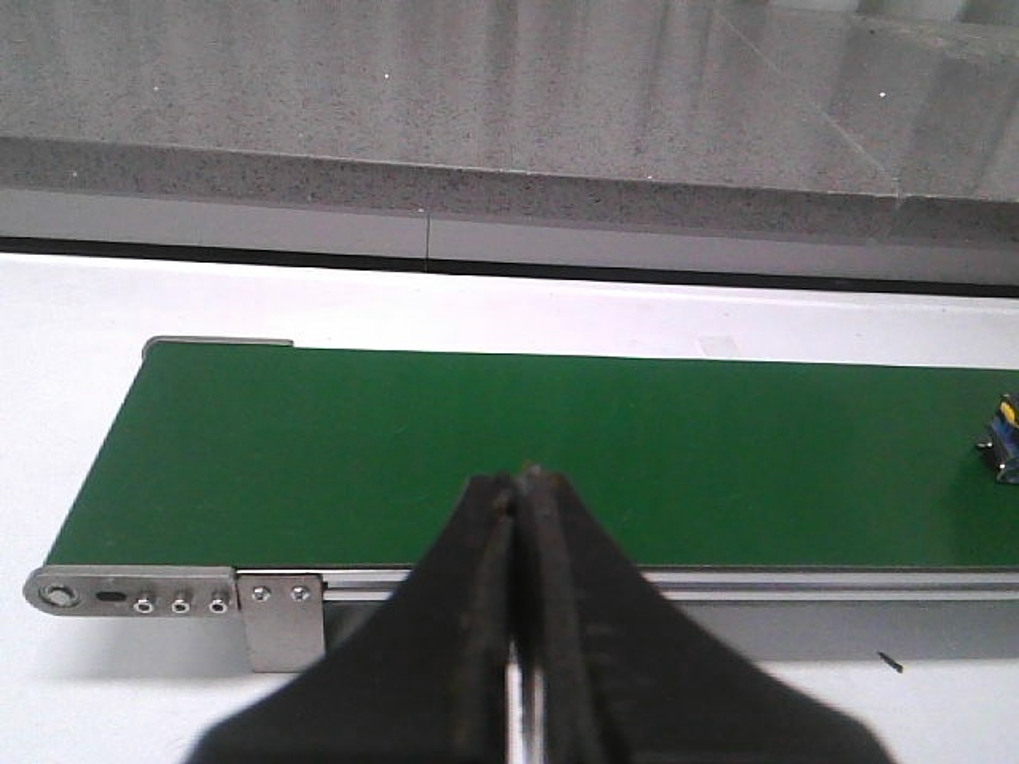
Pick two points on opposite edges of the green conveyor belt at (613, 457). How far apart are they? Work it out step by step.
True span ≈ 43.9 cm
Endpoints: (100, 453), (979, 461)
Apparent span = sqrt((979 - 100)^2 + (461 - 453)^2) = 879 px
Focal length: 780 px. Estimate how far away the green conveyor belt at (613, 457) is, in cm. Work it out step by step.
Depth = focal length * true span / apparent span = 780 * 43.9 / 879 = 39.0 cm
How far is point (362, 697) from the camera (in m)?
0.064
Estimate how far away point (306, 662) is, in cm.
35.5
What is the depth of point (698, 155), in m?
0.650
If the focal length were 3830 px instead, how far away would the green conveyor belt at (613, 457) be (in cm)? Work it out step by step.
Depth = focal length * true span / apparent span = 3830 * 43.9 / 879 = 191.3 cm
